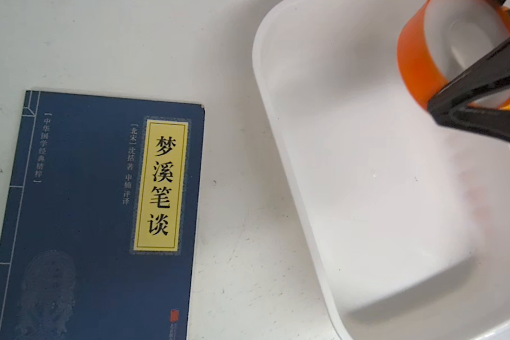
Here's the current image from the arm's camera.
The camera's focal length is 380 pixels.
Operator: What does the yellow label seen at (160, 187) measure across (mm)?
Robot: 30 millimetres
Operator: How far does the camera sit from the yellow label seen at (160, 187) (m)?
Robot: 0.277 metres
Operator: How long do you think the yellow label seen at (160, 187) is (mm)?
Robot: 91 millimetres
